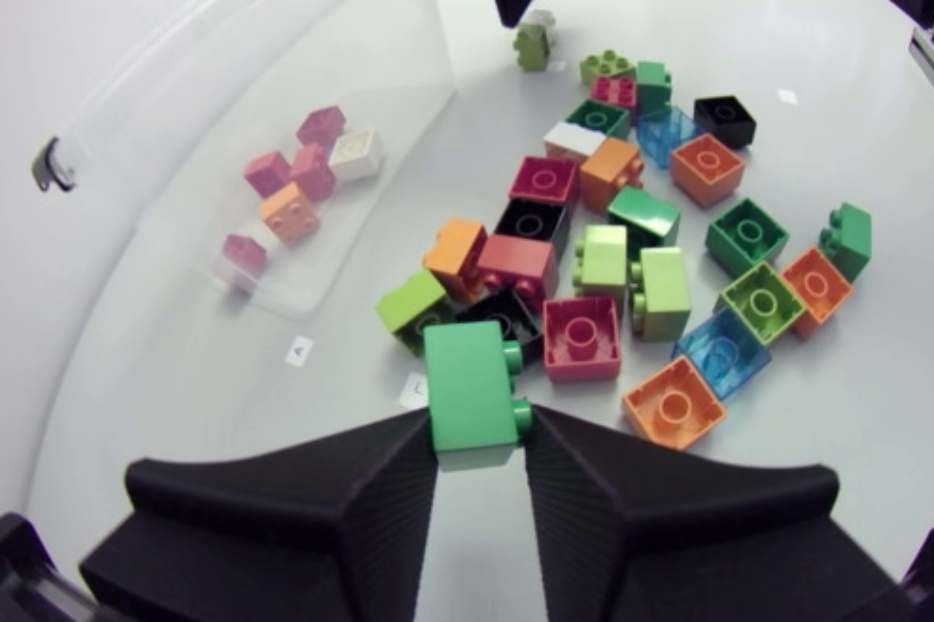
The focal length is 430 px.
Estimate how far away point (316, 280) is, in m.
0.241
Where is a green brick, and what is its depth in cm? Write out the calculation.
Location: (473, 382)
Endpoints: (471, 323), (483, 446)
Size in the image = sqrt((483 - 471)^2 + (446 - 323)^2) = 124 px
Physical size: about 3.1 cm
Distance from the camera = focal length * physical size / size in the image = 430 * 3.1 / 124 = 10.8 cm
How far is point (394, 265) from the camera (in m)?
0.251
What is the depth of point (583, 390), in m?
0.186
